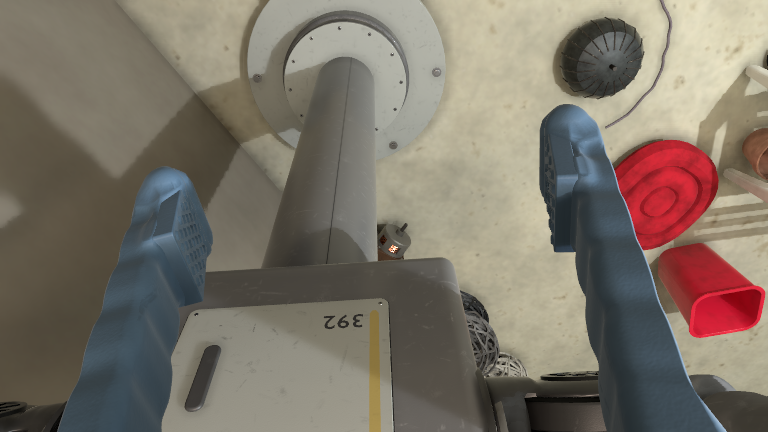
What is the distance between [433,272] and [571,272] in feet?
4.92

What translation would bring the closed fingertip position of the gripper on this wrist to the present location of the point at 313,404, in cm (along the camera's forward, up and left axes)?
(20.0, -14.9, 4.5)

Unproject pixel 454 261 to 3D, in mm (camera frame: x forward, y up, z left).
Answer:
(1820, -159, -247)

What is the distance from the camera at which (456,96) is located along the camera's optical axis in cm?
150.7

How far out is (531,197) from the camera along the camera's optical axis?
5.544 ft

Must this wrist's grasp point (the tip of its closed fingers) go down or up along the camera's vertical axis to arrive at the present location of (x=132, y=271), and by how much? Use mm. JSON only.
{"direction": "down", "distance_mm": 26}

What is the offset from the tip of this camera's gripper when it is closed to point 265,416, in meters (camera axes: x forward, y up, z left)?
(0.193, -0.155, 0.079)

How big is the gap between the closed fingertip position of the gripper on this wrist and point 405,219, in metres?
1.55

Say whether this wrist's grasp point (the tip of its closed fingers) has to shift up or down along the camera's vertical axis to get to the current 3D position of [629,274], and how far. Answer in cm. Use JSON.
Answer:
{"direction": "down", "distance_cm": 2.4}

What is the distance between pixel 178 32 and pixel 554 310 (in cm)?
156.2

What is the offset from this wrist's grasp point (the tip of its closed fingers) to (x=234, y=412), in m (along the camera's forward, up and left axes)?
(0.198, -0.154, 0.102)

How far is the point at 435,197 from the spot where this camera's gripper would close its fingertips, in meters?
1.52

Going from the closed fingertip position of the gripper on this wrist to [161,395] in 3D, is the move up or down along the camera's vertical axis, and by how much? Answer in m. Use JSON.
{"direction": "down", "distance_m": 0.052}

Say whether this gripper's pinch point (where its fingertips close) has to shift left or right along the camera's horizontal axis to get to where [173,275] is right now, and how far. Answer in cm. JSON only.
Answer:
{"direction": "left", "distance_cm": 5.4}

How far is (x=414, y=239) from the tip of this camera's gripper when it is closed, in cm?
159.7

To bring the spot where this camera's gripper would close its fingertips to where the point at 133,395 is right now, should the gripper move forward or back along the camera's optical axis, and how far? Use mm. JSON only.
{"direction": "back", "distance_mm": 76}

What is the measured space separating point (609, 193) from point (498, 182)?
5.132 ft

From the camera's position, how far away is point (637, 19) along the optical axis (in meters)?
1.40

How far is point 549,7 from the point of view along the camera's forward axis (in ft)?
4.54

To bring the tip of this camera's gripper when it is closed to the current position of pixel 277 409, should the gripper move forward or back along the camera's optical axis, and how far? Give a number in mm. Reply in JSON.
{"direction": "forward", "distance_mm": 198}
